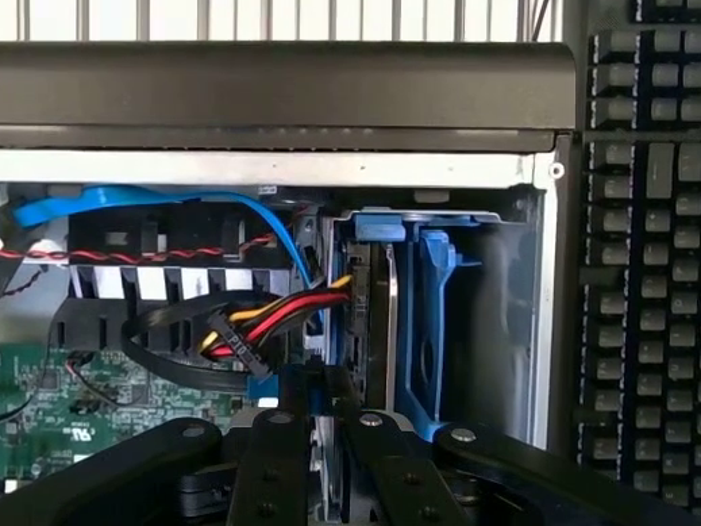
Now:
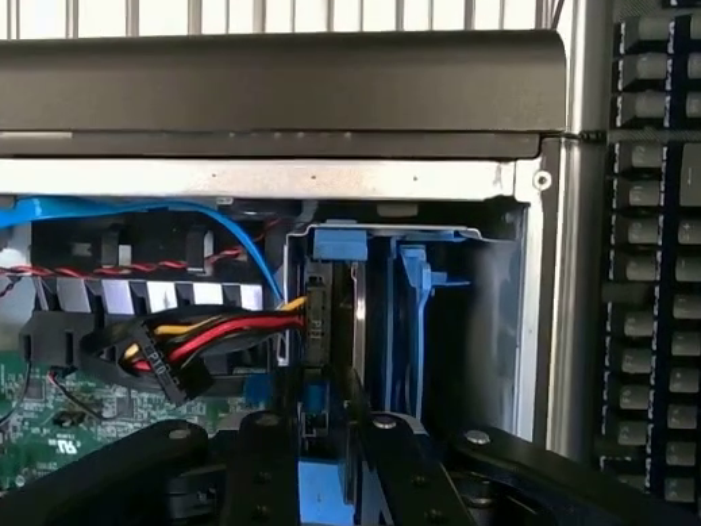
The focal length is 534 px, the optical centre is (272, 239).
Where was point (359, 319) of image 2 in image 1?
[393, 295]
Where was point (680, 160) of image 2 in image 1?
[646, 158]
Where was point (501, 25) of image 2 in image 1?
[488, 34]
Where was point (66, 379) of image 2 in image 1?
[82, 368]
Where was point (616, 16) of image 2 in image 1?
[590, 29]
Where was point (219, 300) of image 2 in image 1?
[249, 285]
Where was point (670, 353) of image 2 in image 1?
[639, 329]
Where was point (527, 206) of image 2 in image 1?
[543, 192]
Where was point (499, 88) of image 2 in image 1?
[521, 92]
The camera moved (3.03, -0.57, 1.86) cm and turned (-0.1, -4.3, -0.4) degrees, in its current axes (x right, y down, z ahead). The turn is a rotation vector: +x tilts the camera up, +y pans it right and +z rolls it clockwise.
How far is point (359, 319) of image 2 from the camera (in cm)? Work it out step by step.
Match in image 1: (393, 295)
Lens distortion: small
With the camera's turn undone = (393, 295) rotated by (0.1, 4.3, 0.4) degrees = (436, 296)
Parallax in x = 436 - 359 = 77 px
Pixels from centre = 436 - 272 = 164 px
Depth = (focal length · move right - pixels from centre · move ahead) / parallax = (534 · 3.03 - 164 · 1.86) / 77 = (1618.02 - 305.04) / 77 = 1312.98 / 77 = 17.1 cm
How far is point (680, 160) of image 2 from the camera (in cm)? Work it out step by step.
Match in image 1: (646, 158)
Lens distortion: small
With the camera's turn undone = (646, 158) rotated by (0.1, 4.3, 0.4) degrees = (710, 155)
Parallax in x = 710 - 680 = 30 px
Pixels from centre = 710 - 272 = 438 px
Depth = (focal length · move right - pixels from centre · move ahead) / parallax = (534 · 3.03 - 438 · 1.86) / 30 = (1618.02 - 814.68) / 30 = 803.34 / 30 = 26.8 cm
